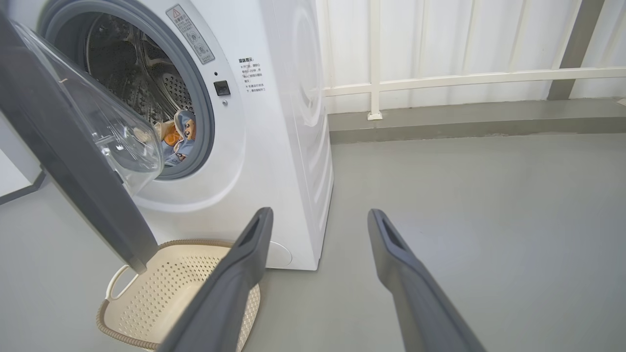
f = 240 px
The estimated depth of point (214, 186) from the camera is 0.470 metres.
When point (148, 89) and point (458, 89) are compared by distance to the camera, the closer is point (148, 89).
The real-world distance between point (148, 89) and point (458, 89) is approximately 1.231 metres.
